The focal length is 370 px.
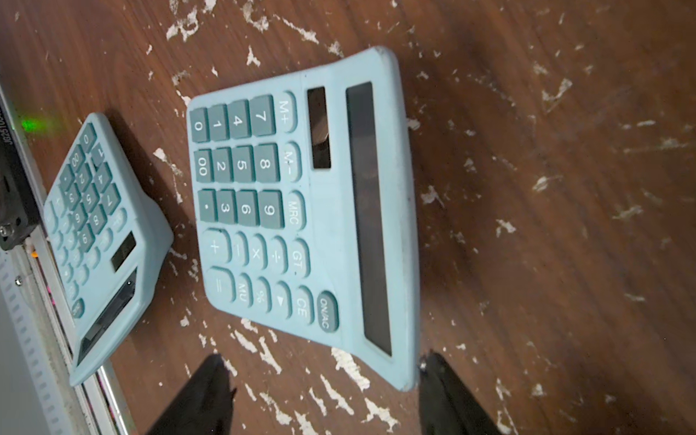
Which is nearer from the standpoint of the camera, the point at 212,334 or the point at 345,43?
the point at 345,43

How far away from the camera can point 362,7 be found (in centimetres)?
16.3

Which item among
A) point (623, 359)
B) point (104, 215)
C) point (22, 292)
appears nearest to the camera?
point (623, 359)

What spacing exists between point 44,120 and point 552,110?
383 mm

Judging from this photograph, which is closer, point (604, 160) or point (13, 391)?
point (604, 160)

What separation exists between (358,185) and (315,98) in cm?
4.1

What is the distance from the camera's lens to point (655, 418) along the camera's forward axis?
152 millimetres

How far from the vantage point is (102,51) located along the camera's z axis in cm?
25.2

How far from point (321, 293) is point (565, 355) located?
10.0 centimetres

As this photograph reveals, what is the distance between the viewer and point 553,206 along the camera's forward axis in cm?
15.0

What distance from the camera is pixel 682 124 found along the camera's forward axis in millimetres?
128

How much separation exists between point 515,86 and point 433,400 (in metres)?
0.111

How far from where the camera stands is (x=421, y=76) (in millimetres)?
159

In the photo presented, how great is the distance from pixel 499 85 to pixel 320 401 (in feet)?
0.592

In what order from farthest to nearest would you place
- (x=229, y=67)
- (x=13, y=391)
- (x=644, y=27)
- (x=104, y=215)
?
(x=13, y=391)
(x=104, y=215)
(x=229, y=67)
(x=644, y=27)

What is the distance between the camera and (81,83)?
10.57 inches

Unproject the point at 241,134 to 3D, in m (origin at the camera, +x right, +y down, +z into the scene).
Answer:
(-0.055, -0.040, 0.181)

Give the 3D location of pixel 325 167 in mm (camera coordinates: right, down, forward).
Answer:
(-10, -21, 157)

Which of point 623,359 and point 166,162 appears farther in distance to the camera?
point 166,162

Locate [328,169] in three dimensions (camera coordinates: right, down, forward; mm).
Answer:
(-9, -20, 156)

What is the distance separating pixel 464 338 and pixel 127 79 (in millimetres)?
264

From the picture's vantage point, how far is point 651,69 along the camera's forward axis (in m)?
0.128

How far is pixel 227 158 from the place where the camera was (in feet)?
0.625
